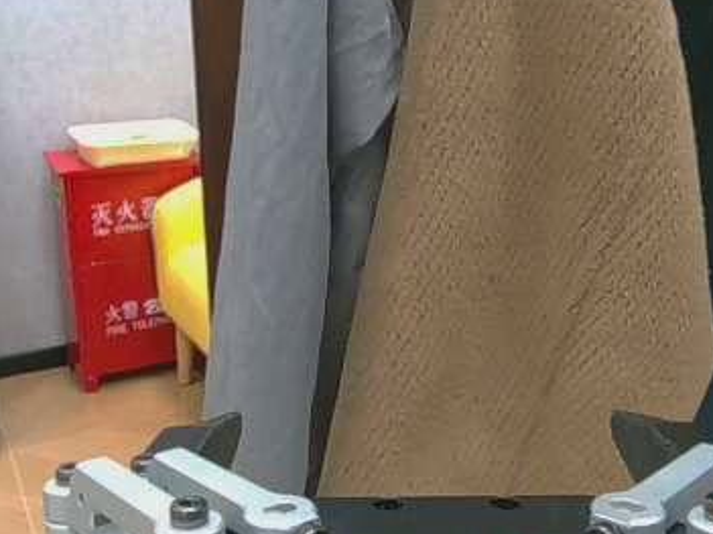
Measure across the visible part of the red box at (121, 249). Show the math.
True span: about 52.4 cm
Edges: (121, 167), (121, 372)
Apparent span = 372 - 167 = 205 px
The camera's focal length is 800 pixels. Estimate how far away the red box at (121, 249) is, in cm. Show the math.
Depth = focal length * true span / apparent span = 800 * 52.4 / 205 = 204.5 cm
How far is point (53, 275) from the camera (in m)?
2.059
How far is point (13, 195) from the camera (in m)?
1.975
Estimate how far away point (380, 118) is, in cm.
31.8
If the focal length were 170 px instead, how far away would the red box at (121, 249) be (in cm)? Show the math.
Depth = focal length * true span / apparent span = 170 * 52.4 / 205 = 43.5 cm
